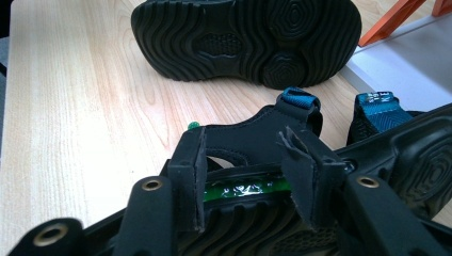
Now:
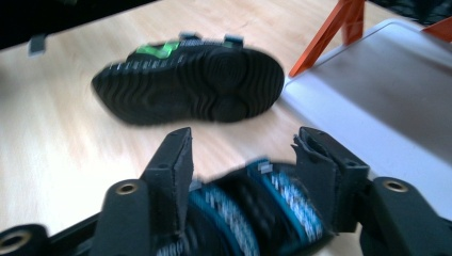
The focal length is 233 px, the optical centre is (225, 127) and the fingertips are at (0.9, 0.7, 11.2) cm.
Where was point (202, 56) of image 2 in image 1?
out of view
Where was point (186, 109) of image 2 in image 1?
[234, 62]
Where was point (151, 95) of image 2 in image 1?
[198, 37]
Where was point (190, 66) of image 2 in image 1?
[251, 2]
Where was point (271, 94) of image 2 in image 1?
[339, 56]
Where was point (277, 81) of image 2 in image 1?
[351, 40]
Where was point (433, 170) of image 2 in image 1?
out of view
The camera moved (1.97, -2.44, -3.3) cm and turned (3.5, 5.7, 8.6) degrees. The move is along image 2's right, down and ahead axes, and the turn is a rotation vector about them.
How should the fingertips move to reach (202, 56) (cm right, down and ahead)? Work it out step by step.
In image 1: out of view, so can't triangulate
Depth ≈ 19.4 cm
Right of the camera = (x − centre x) × depth / focal length = (202 − 225) × 19.4 / 233 = -1.9 cm
Down from the camera = (y − centre y) × depth / focal length = (56 − 127) × 19.4 / 233 = -5.9 cm
Offset = (right, down, depth) − fingertips = (-1.9, -5.9, 19.4) − (0.9, 0.7, 11.2) = (-2.8, -6.6, 8.2) cm
Between the fingers? no
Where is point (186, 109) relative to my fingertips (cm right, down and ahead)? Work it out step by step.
In image 1: (234, 62)
Lens distortion: small
With the camera's turn undone = (234, 62) rotated by (-3.5, -5.7, -8.6) degrees = (202, 78)
Parallax in y = 78 − 109 = -31 px
Pixels from centre = 78 − 127 = -49 px
Depth = (focal length × move down − pixels from centre × move ahead) / parallax = (233 × (-2.44) − (-49) × (-3.3)) / (-31) = (-568.52 − 161.7) / (-31) = -730.22 / (-31) = 23.6 cm
Right of the camera = (x − centre x) × depth / focal length = (186 − 225) × 23.6 / 233 = -4.0 cm
Down from the camera = (y − centre y) × depth / focal length = (109 − 127) × 23.6 / 233 = -1.8 cm
Offset = (right, down, depth) − fingertips = (-4.0, -1.8, 23.6) − (0.9, 0.7, 11.2) = (-4.9, -2.5, 12.4) cm
Between the fingers? no
